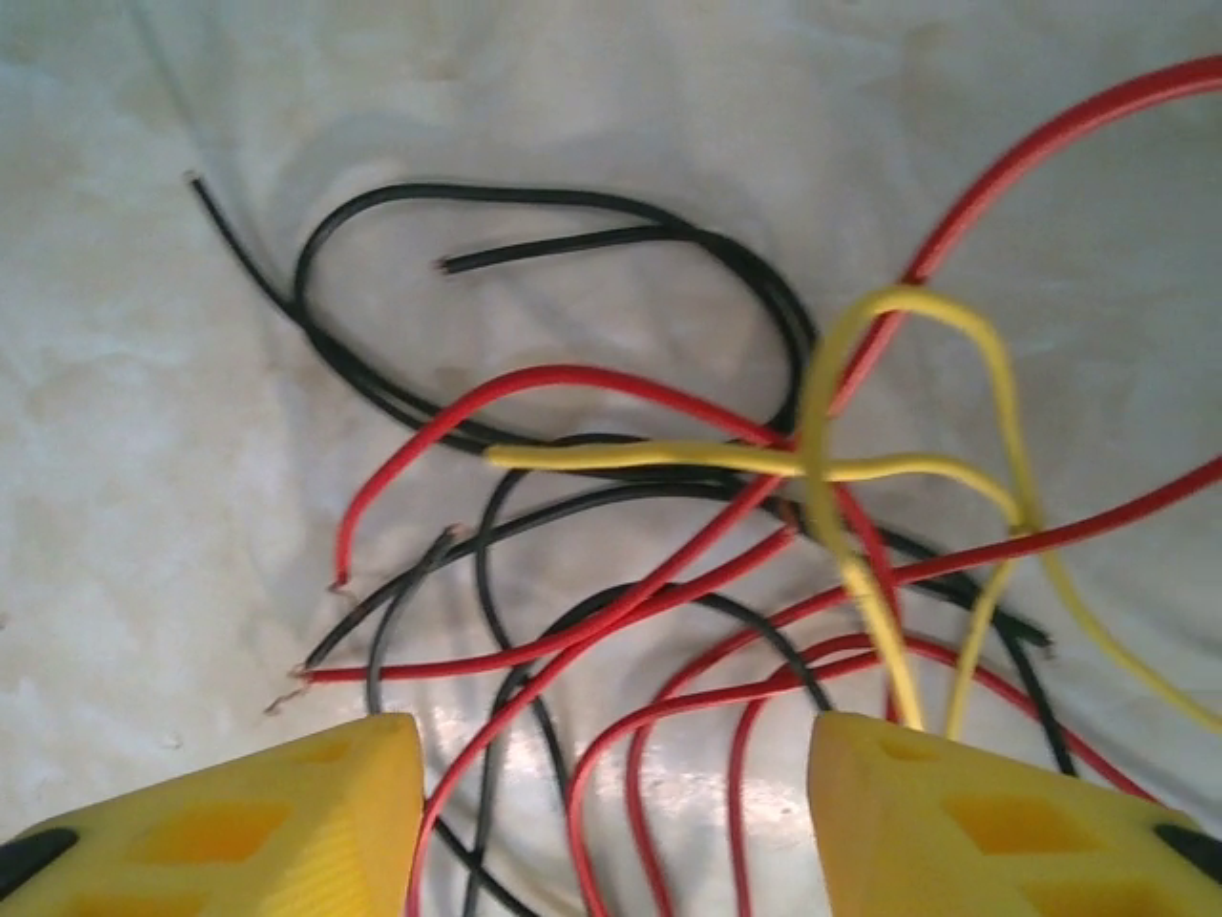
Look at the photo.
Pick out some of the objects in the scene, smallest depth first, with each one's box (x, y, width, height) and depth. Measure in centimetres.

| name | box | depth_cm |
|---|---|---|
| yellow wire | [943, 560, 73, 179] | 15.3 |
| red wire | [302, 527, 492, 157] | 15.6 |
| black wire | [189, 176, 628, 277] | 15.7 |
| black wire | [437, 225, 241, 50] | 16.5 |
| black wire | [365, 525, 95, 189] | 17.1 |
| black wire | [435, 820, 105, 97] | 17.6 |

